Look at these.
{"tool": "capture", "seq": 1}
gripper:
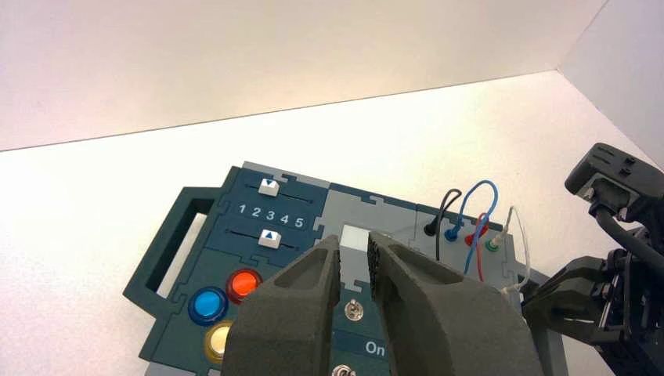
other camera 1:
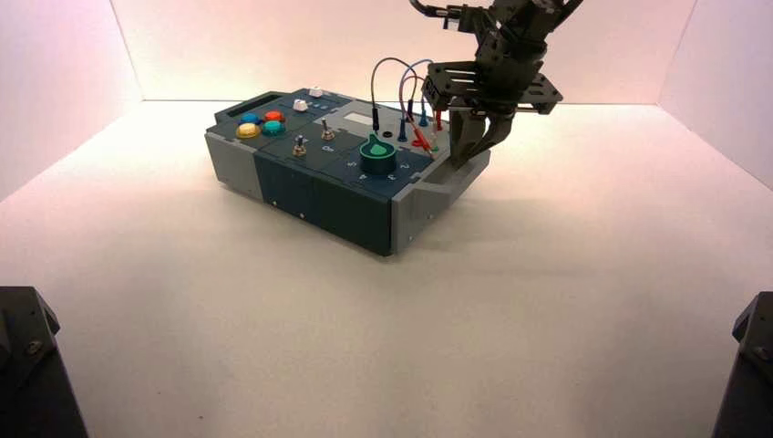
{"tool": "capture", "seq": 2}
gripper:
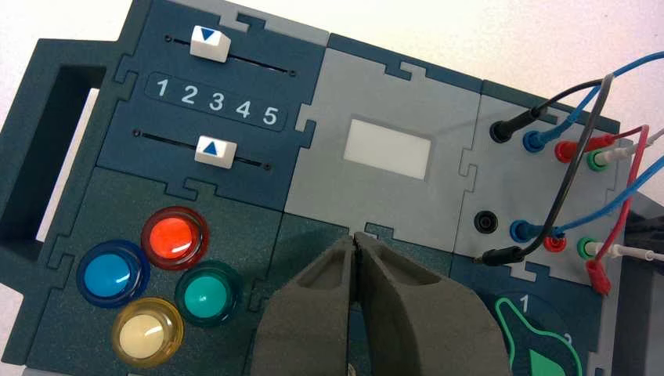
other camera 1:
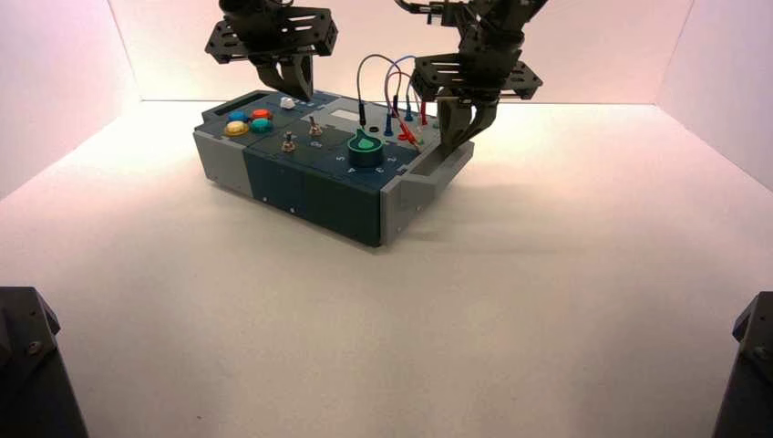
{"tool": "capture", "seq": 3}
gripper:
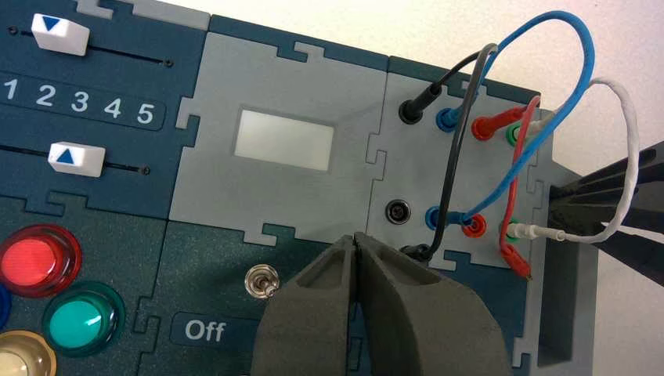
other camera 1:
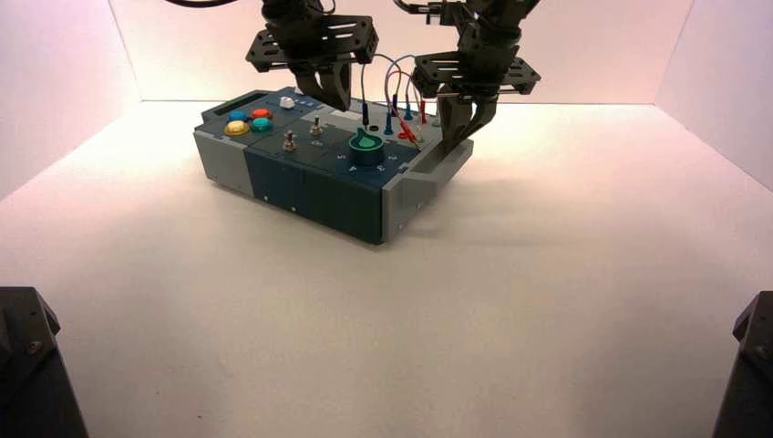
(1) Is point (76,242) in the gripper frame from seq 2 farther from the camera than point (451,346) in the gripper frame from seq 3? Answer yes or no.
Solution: Yes
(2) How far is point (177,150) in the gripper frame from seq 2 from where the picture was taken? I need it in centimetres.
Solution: 17.4 centimetres
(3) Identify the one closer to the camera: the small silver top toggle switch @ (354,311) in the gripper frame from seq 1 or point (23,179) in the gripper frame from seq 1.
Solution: The small silver top toggle switch @ (354,311) in the gripper frame from seq 1
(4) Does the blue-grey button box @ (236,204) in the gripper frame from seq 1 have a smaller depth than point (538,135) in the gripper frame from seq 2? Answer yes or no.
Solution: No
